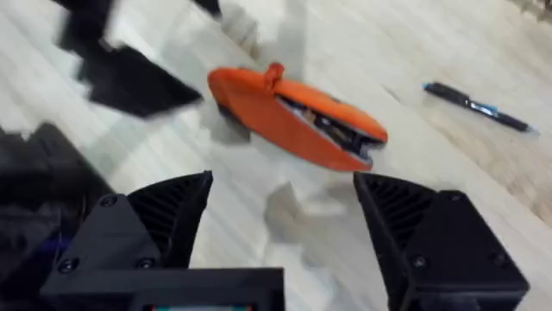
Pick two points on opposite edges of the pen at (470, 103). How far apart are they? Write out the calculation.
Physical size ≈ 14.2 cm
Edges: (425, 84), (533, 129)
Apparent size = √((533 - 425)² + (129 - 84)²) = 117 px
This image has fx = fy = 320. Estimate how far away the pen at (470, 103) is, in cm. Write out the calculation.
Depth = focal length × physical size / apparent size = 320 × 14.2 / 117 = 38.8 cm
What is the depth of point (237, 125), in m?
0.454
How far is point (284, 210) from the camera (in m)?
0.433
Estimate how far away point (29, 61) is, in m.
0.522
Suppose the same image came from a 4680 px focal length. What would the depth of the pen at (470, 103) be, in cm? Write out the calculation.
Depth = focal length × physical size / apparent size = 4680 × 14.2 / 117 = 568.0 cm
